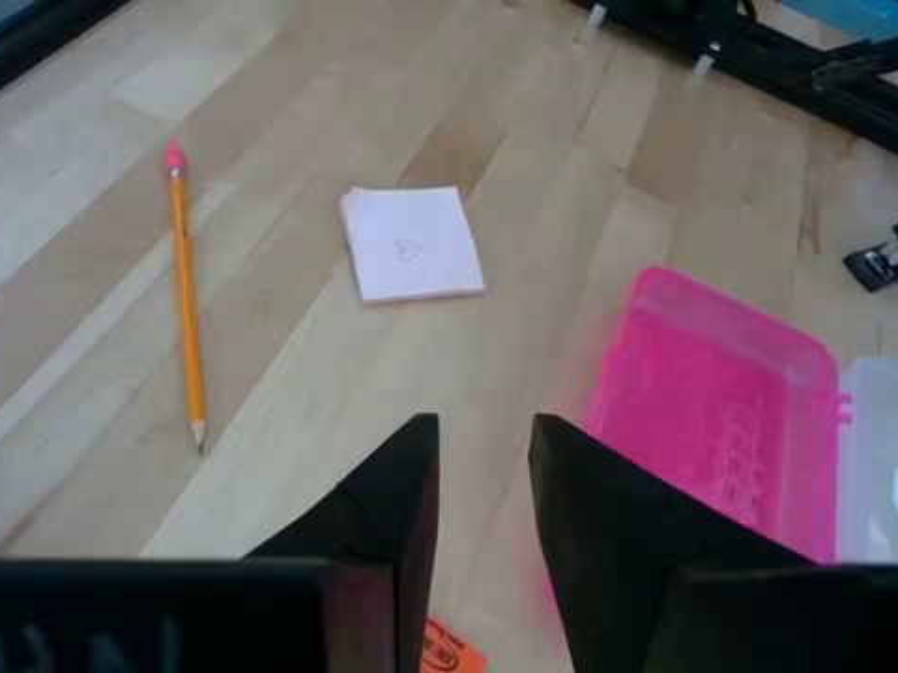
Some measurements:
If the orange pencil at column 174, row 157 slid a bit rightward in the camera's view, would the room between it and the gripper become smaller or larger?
smaller

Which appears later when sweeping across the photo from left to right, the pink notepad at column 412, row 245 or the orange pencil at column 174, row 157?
the pink notepad

